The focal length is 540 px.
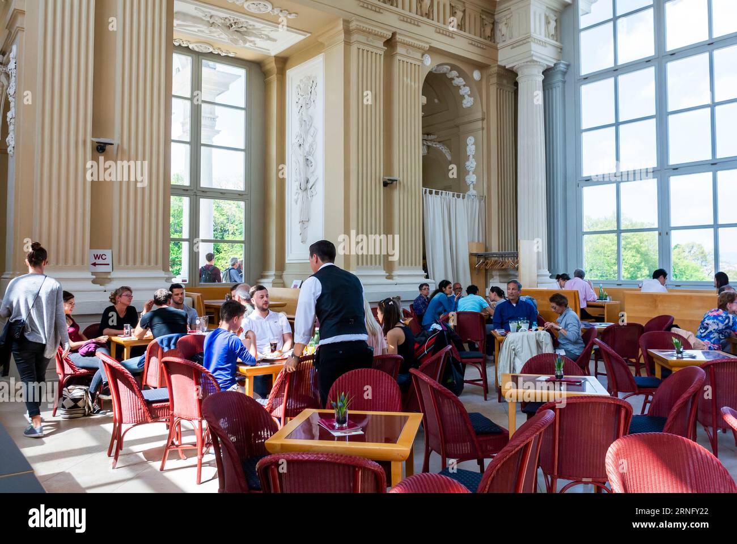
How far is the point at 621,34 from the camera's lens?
10445 mm

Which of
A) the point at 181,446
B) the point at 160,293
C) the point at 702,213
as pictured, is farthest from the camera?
the point at 702,213

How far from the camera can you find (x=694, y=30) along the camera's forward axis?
9523mm

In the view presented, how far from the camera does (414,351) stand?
15.3 feet

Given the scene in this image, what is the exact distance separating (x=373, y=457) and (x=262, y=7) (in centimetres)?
792

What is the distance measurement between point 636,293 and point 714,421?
4590 millimetres

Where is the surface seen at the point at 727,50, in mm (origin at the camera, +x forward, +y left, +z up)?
(9156, -6126, 3786)

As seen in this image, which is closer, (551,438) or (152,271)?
(551,438)

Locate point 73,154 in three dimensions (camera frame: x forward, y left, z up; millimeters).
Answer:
(6250, 3429, 1370)

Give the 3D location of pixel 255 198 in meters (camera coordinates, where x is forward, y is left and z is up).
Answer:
(10.46, 2.20, 1.43)

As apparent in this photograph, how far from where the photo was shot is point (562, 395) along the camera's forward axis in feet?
10.1

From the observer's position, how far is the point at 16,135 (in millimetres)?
6082

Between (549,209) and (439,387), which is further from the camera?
(549,209)

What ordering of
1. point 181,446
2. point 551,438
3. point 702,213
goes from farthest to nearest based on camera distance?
point 702,213 > point 181,446 > point 551,438

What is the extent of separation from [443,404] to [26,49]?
243 inches

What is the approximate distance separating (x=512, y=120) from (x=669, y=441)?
33.6 ft

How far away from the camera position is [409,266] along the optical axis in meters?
9.52

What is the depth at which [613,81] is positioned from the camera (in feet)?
34.6

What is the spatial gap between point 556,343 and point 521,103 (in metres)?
6.44

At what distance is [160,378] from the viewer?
4.53 m

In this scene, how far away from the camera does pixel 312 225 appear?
926 centimetres

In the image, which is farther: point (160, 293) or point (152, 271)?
point (152, 271)

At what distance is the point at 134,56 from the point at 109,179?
1596 mm
